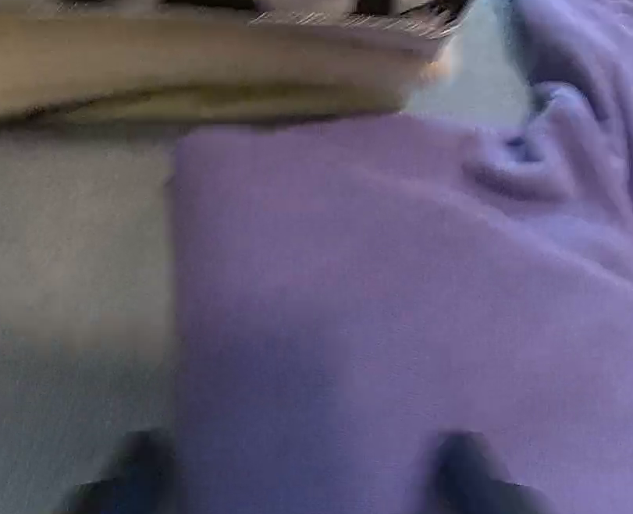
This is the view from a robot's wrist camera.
<question>Which lies at the greater depth: point (108, 433) or the purple hoodie seen at (457, 295)?
[a] point (108, 433) [b] the purple hoodie seen at (457, 295)</question>
<answer>b</answer>
<question>Let me check the distance from the purple hoodie seen at (457, 295) to point (322, 218).
[a] 10 cm [b] 5 cm</question>
<answer>b</answer>
<question>Estimate the camera's range to point (245, 23).
[a] 11 cm [b] 2 cm [c] 24 cm [d] 5 cm</question>
<answer>a</answer>
<question>Is the camera more than 6.6 cm away from point (277, 254)?
[a] Yes [b] No</question>
<answer>a</answer>
<question>I'd like to know how much farther point (322, 218) is than point (441, 478) from where the camera is.
[a] 2 cm [b] 3 cm</question>
<answer>b</answer>
